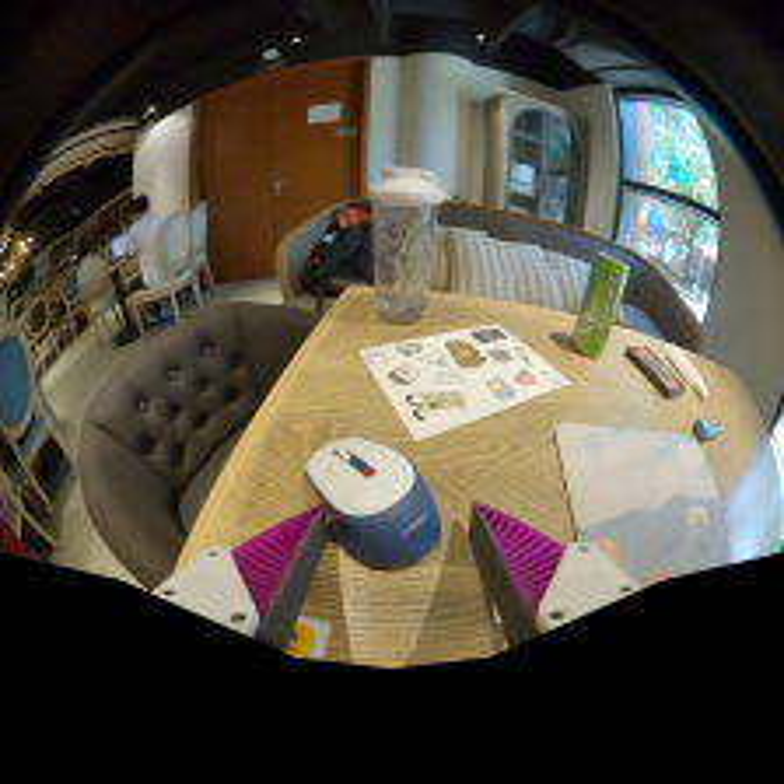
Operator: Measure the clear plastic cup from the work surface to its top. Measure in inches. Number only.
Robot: 8.2
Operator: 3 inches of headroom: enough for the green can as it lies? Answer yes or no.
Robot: No.
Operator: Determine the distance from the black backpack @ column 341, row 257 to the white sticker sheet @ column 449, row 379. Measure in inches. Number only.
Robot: 37.8
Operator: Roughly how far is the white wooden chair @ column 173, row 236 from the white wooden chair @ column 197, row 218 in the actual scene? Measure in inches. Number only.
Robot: 24.2
